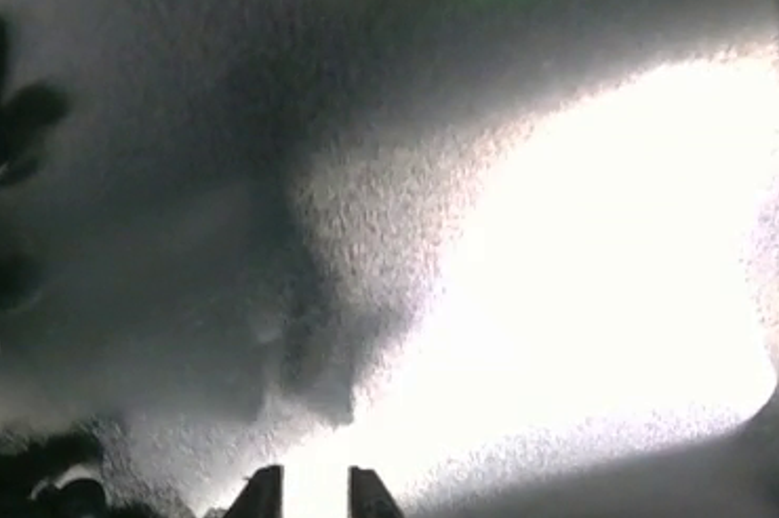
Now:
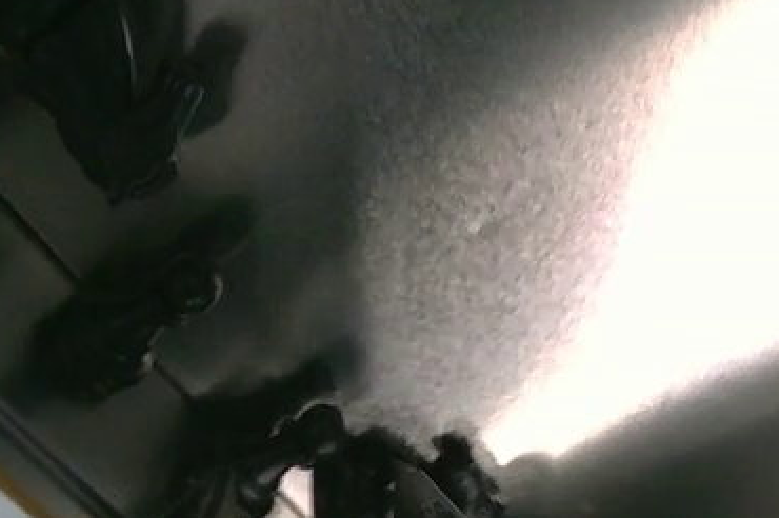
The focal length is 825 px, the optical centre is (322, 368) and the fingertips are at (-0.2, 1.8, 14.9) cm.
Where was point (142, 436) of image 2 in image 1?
out of view
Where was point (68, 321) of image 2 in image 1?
out of view
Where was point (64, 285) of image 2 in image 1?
out of view
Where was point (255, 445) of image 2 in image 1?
[8, 508]
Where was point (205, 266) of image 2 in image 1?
out of view
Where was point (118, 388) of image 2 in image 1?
out of view
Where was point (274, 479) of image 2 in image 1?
out of view
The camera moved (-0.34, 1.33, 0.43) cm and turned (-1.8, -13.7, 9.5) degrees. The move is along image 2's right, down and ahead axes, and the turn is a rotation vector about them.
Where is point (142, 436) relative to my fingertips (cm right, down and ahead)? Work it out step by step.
In image 1: out of view, so can't triangulate
Depth by eye ≈ 16.4 cm
Right of the camera = (x − centre x) × depth ÷ focal length = (142 − 322) × 16.4 ÷ 825 = -3.6 cm
Down from the camera = (y − centre y) × depth ÷ focal length = (436 − 368) × 16.4 ÷ 825 = 1.4 cm
From the fingertips = (right, down, depth) − fingertips = (-3.6, 1.4, 16.4) − (-0.2, 1.8, 14.9) = (-3.4, -0.4, 1.5) cm
If I closed now, would that point be between the fingertips? maybe
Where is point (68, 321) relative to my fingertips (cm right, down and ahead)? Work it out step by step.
In image 1: out of view, so can't triangulate
Depth by eye ≈ 15.5 cm
Right of the camera = (x − centre x) × depth ÷ focal length = (68 − 322) × 15.5 ÷ 825 = -4.8 cm
Down from the camera = (y − centre y) × depth ÷ focal length = (321 − 368) × 15.5 ÷ 825 = -0.9 cm
From the fingertips = (right, down, depth) − fingertips = (-4.8, -0.9, 15.5) − (-0.2, 1.8, 14.9) = (-4.6, -2.7, 0.6) cm
If I closed now, would that point be between the fingertips? no
